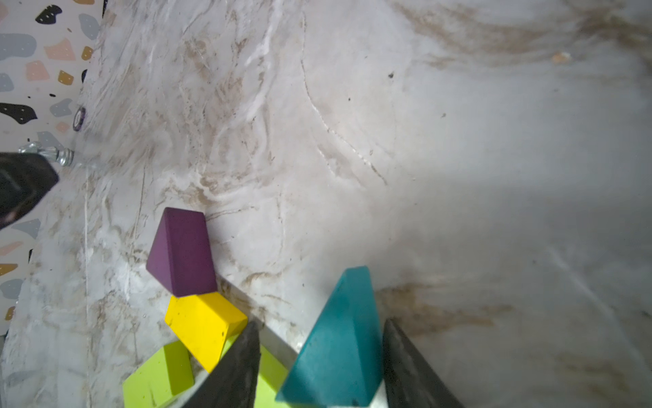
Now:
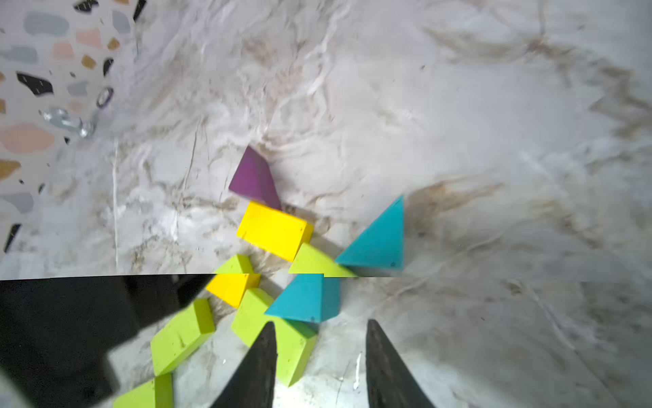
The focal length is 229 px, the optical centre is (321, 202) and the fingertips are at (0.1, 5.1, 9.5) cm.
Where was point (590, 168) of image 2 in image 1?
out of view
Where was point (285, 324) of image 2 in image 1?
out of view
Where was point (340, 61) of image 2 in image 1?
[284, 67]
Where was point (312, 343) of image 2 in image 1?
out of view
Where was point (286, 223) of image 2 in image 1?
[209, 321]
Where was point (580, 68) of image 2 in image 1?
out of view
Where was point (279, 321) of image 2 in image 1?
out of view
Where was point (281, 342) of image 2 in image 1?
out of view
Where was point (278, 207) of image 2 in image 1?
[212, 284]
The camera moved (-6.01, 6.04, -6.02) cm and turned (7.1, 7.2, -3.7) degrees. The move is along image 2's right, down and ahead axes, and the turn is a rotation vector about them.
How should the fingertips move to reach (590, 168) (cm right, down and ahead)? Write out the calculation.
Same point in image 1: out of view, so can't triangulate
Depth ≈ 13.1 cm
Right of the camera ≈ 15.5 cm
Down from the camera ≈ -1.8 cm
Offset = (right, down, depth) - fingertips = (15.5, -1.8, 13.1) - (0.1, 5.1, 9.5) = (15.4, -6.9, 3.6) cm
Between the fingers? no
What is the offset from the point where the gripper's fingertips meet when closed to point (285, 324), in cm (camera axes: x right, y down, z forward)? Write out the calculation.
Same point in image 1: out of view, so can't triangulate
Depth ≈ 15.2 cm
Right of the camera ≈ -2.4 cm
Down from the camera ≈ 7.6 cm
Offset = (right, down, depth) - fingertips = (-2.4, 7.6, 15.2) - (0.1, 5.1, 9.5) = (-2.5, 2.5, 5.7) cm
Between the fingers? no
